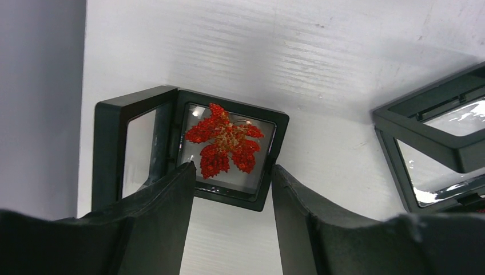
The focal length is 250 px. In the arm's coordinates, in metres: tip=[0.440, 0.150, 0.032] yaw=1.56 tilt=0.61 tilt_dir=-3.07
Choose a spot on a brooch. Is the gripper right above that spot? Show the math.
Brooch: pixel (224, 146)
Where the gripper would land: (233, 164)
Error right in the picture ≈ -0.005 m
Error up in the picture ≈ 0.013 m
Picture right, in the arm's axes = (cos(yaw), sin(yaw)) = (cos(1.56), sin(1.56)) = (0.011, 1.000)
Picture up, in the arm's axes = (-sin(yaw), cos(yaw)) = (-1.000, 0.011)
Move = error right × picture right + error up × picture up = -0.005 × (0.011, 1.000) + 0.013 × (-1.000, 0.011) = (-0.013, -0.005) m
New position = tip + move = (0.440, 0.150) + (-0.013, -0.005) = (0.427, 0.145) m
Distance to move = √((-0.013)² + (-0.005)²) = 0.014 m
Lined up (within 0.02 m)? 0.014 < 0.02, so yes
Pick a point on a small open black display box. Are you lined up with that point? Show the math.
Small open black display box: pixel (260, 189)
Where the gripper would land: (233, 164)
Error right in the picture ≈ 0.017 m
Error up in the picture ≈ -0.022 m
Picture right, in the arm's axes = (cos(yaw), sin(yaw)) = (cos(1.56), sin(1.56)) = (0.011, 1.000)
Picture up, in the arm's axes = (-sin(yaw), cos(yaw)) = (-1.000, 0.011)
Move = error right × picture right + error up × picture up = 0.017 × (0.011, 1.000) + (-0.022) × (-1.000, 0.011) = (0.022, 0.017) m
New position = tip + move = (0.440, 0.150) + (0.022, 0.017) = (0.462, 0.167) m
Distance to move = √(0.022² + 0.017²) = 0.028 m
Lined up (within 0.02 m)? 0.028 ≥ 0.02, so no
